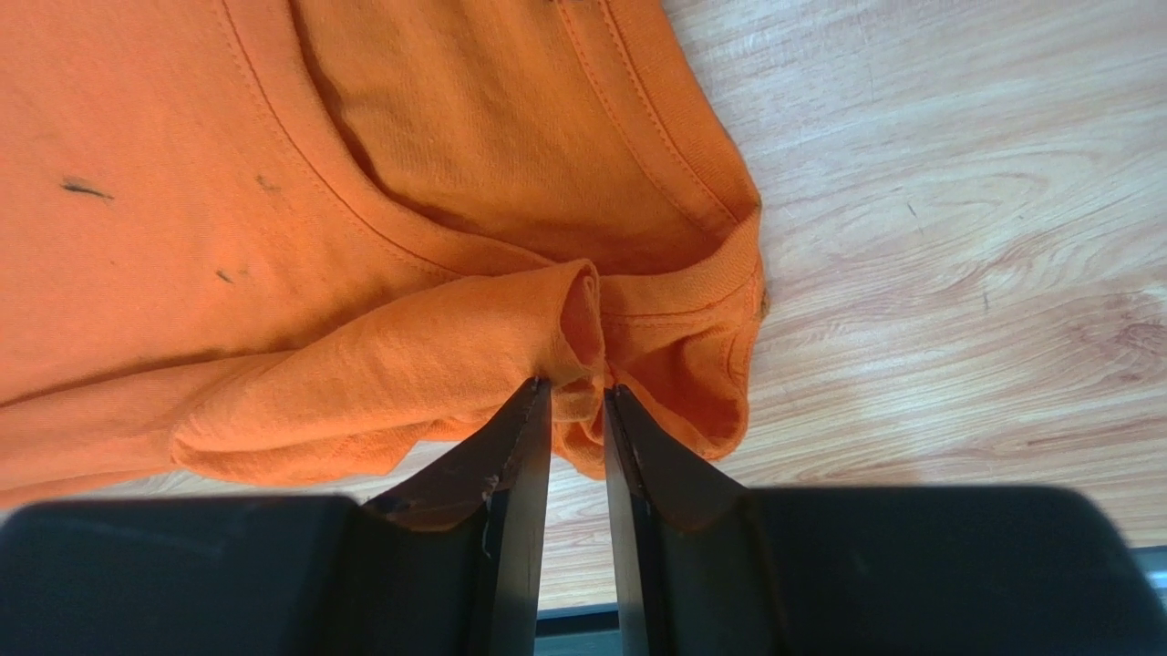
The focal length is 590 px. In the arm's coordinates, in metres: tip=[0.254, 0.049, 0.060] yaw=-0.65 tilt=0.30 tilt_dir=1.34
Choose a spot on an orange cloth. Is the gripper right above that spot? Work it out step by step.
Orange cloth: at (375, 206)
Where the gripper would land: (578, 371)
Offset right in the picture ~ -0.064 m
Offset up in the picture ~ 0.031 m
Picture right, in the arm's axes = (cos(yaw), sin(yaw)) = (cos(-0.65), sin(-0.65)) = (0.796, -0.605)
Picture up, in the arm's axes = (-sin(yaw), cos(yaw)) = (0.605, 0.796)
Move = offset right * picture right + offset up * picture up = -0.064 * (0.796, -0.605) + 0.031 * (0.605, 0.796) = (-0.032, 0.063) m
Target = tip + move = (0.254, 0.049) + (-0.032, 0.063) = (0.222, 0.112) m
Distance to move = sqrt((-0.032)**2 + 0.063**2) = 0.071 m
Lined up (within 0.02 m)? 0.071 >= 0.02, so no
